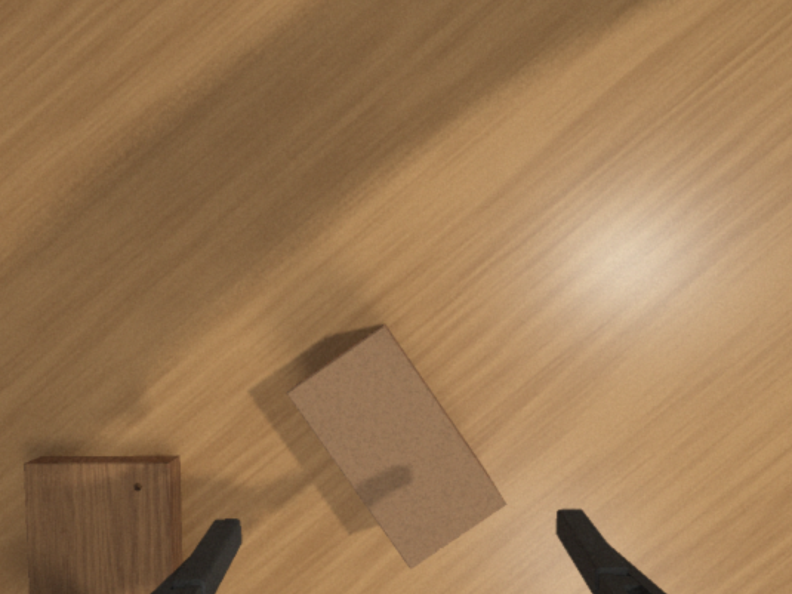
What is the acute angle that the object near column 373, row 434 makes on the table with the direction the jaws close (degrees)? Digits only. 57
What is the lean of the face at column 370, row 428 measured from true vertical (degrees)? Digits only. 90
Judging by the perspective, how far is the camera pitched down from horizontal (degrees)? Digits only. 88
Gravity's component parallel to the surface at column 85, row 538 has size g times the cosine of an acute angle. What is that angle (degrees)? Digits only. 90
